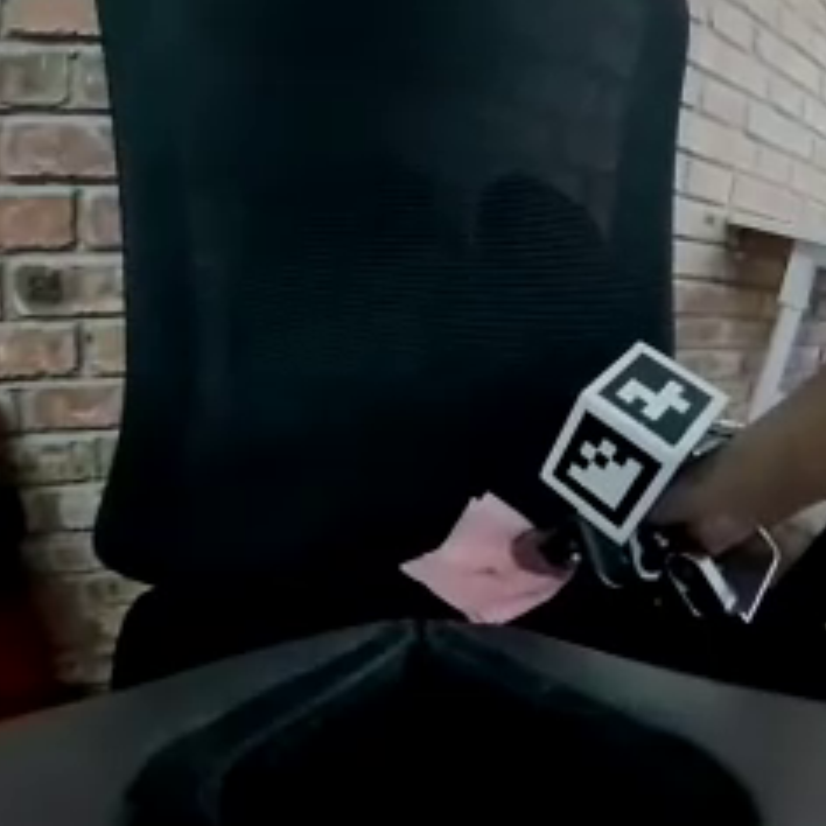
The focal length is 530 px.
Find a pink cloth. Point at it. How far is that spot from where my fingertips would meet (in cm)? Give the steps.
Where the fingertips would meet: at (452, 611), depth ≈ 11.0 cm
Pink cloth: at (470, 572), depth ≈ 40.3 cm
Forward = object depth - fingertip depth = 40.3 - 11.0 = 29.3 cm
Right of the fingertips ≈ 3.5 cm
Down from the fingertips ≈ 10.9 cm
Total distance = sqrt(forward^2 + right^2 + down^2) = sqrt(29.3^2 + 3.5^2 + 10.9^2) = 31.5 cm
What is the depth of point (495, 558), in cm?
40.2
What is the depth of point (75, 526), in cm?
49.6
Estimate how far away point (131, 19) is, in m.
0.270
